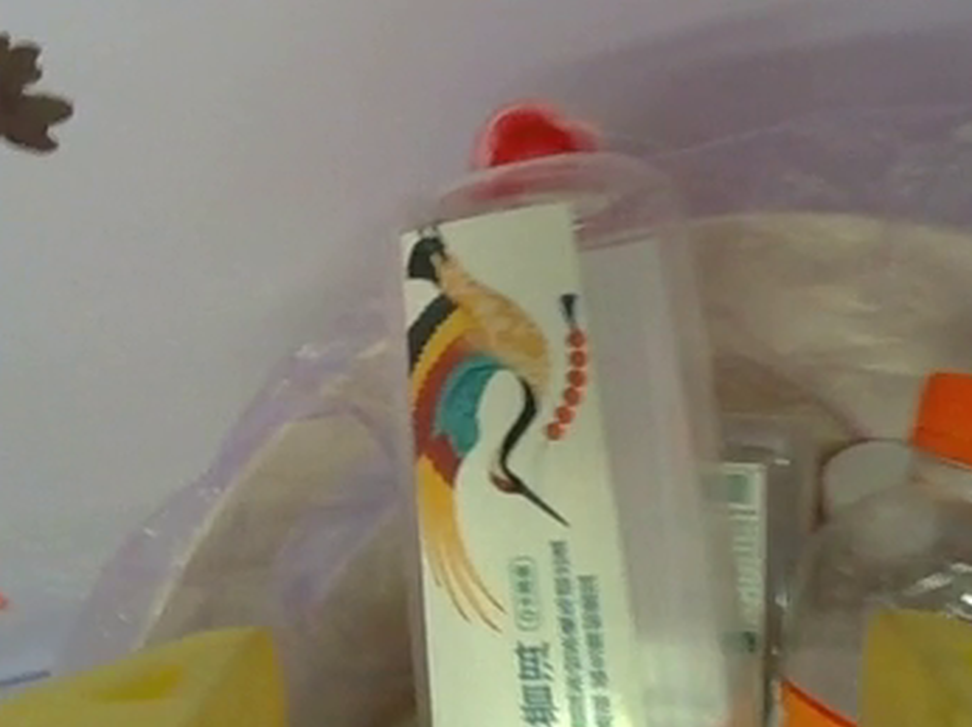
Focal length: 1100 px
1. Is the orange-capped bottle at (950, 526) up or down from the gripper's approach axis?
down
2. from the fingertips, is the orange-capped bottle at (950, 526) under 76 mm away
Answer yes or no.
no
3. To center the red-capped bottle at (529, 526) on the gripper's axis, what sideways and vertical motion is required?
left 0.2 in, down 2.3 in
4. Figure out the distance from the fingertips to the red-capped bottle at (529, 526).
4.2 in
